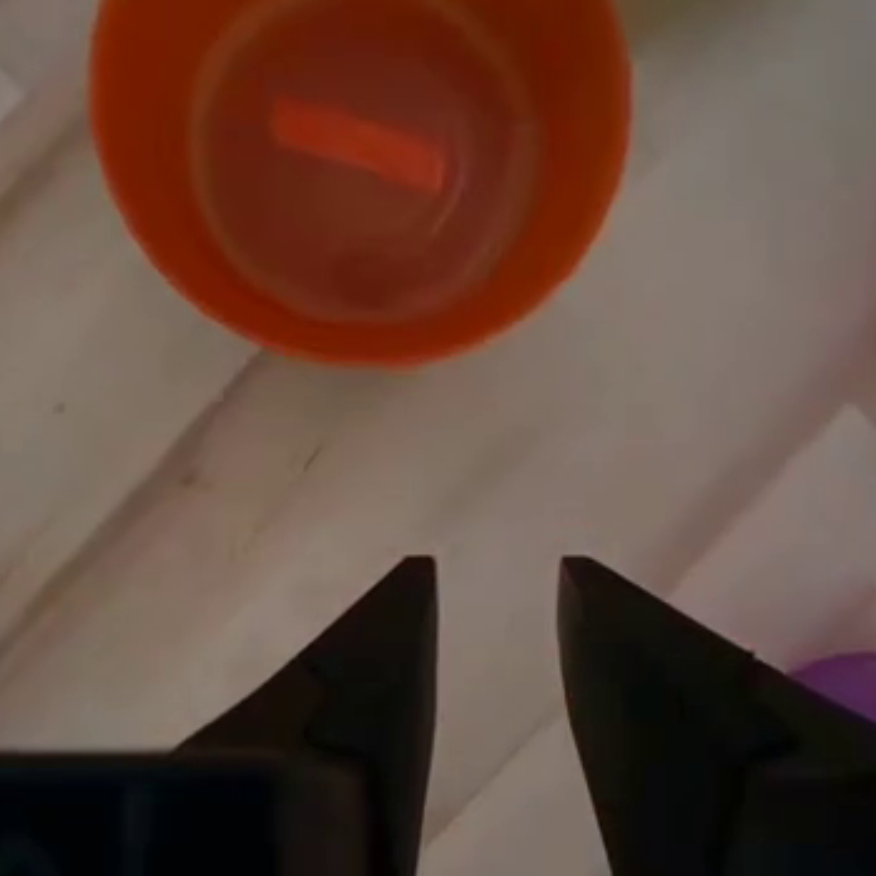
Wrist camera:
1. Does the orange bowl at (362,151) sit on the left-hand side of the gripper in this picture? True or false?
True.
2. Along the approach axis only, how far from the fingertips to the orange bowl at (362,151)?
About 14.2 cm.
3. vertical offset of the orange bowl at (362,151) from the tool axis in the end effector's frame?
5.9 cm up.
